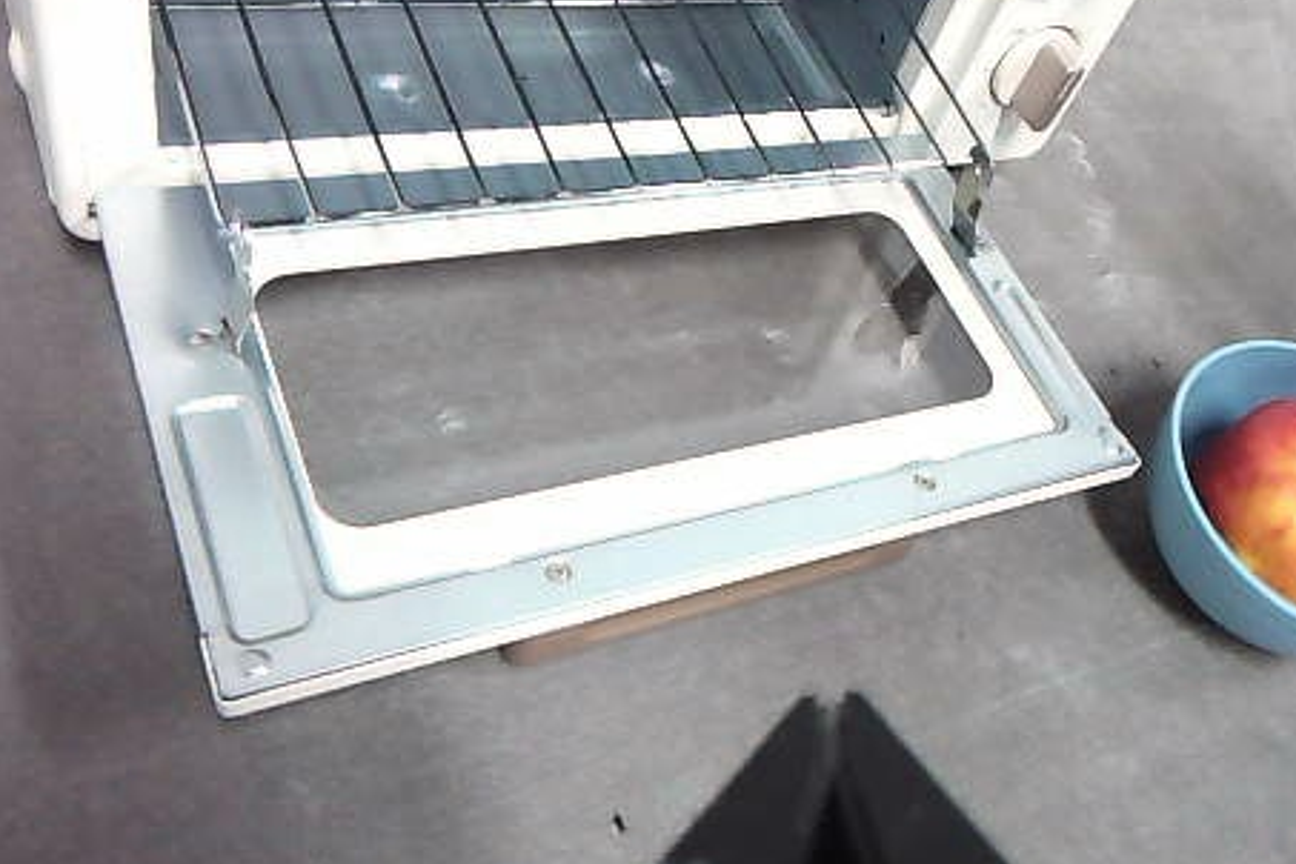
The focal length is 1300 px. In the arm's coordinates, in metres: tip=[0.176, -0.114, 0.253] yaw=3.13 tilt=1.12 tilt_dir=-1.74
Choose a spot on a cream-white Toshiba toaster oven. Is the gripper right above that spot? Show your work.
Cream-white Toshiba toaster oven: at (530, 170)
Spot straight below the gripper: below the picture
Offset right in the picture ≈ -0.051 m
Offset up in the picture ≈ 0.292 m
Picture right, in the arm's axes = (cos(yaw), sin(yaw)) = (cos(3.13), sin(3.13)) = (-1.000, 0.012)
Picture up, in the arm's axes = (-sin(yaw), cos(yaw)) = (-0.012, -1.000)
Move = offset right * picture right + offset up * picture up = -0.051 * (-1.000, 0.012) + 0.292 * (-0.012, -1.000) = (0.047, -0.293) m
Target = tip + move = (0.176, -0.114) + (0.047, -0.293) = (0.223, -0.407) m
Length of the move = sqrt(0.047^2 + (-0.293)^2) = 0.297 m
Lined up (within 0.02 m)? 0.297 >= 0.02, so no
